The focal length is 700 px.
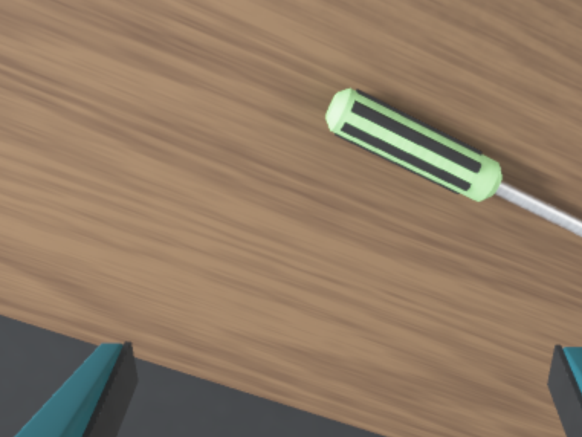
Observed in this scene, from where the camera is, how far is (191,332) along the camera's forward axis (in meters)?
0.279

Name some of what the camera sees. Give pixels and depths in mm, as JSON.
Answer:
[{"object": "screwdriver", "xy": [440, 158], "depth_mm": 225}]

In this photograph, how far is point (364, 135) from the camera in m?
0.223

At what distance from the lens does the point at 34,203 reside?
258mm

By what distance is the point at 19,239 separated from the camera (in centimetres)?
26.4

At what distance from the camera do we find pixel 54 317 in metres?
0.279

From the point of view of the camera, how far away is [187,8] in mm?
225

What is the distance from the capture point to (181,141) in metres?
0.244

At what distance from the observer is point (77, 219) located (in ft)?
0.851
